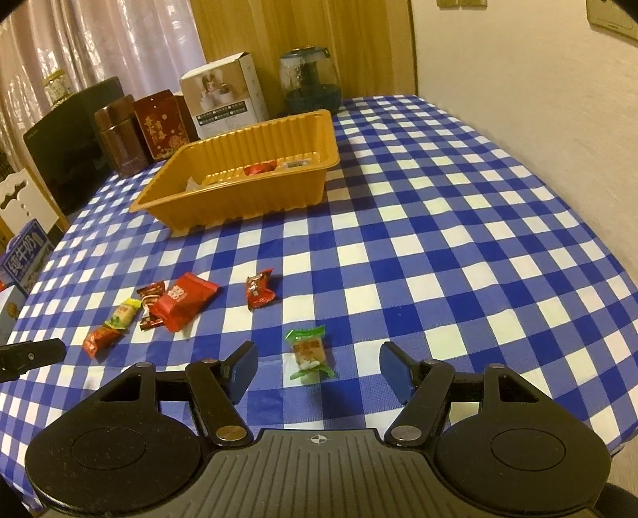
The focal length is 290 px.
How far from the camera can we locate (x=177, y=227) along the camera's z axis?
37.5 cm

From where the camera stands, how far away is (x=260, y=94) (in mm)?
579

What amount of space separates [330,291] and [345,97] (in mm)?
610

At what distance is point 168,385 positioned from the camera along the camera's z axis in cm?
7.9

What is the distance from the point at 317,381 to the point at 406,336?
74 millimetres

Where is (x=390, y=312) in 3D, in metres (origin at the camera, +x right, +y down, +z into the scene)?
(0.057, 0.029, 0.232)

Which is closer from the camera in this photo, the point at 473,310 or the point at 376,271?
the point at 473,310

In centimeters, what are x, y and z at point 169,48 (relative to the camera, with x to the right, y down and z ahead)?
(-75.2, -114.8, 103.3)

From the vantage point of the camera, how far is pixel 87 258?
1.243 feet

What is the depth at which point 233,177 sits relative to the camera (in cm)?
46.1

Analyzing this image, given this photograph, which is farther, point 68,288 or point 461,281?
point 68,288

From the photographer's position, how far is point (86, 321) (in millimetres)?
284

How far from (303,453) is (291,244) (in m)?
0.270

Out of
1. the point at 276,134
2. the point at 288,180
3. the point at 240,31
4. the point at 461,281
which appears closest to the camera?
the point at 461,281

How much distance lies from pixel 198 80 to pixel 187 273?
0.427 metres

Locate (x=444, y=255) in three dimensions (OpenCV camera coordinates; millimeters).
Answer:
(119, -19, 264)

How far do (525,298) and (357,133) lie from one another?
0.413 metres

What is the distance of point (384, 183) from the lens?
367mm

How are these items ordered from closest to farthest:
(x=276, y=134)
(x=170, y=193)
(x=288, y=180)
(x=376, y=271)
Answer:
(x=376, y=271)
(x=288, y=180)
(x=170, y=193)
(x=276, y=134)

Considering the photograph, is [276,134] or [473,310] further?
[276,134]

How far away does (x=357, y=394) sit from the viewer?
19.0cm

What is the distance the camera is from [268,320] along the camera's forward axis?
24.8 centimetres

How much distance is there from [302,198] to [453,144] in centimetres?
28.6
